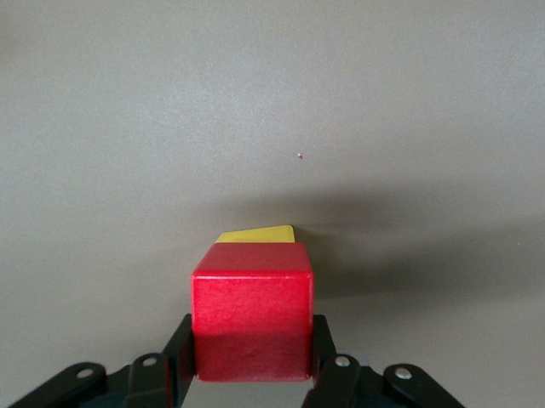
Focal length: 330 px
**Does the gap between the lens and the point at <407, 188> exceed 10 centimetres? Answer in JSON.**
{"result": true}

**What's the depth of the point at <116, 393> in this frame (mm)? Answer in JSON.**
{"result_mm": 104}

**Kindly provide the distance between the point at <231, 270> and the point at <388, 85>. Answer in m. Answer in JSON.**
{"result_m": 0.16}

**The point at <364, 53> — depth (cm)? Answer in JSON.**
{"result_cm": 21}

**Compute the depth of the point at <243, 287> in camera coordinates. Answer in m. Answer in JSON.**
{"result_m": 0.14}

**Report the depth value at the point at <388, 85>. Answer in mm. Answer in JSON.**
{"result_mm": 211}

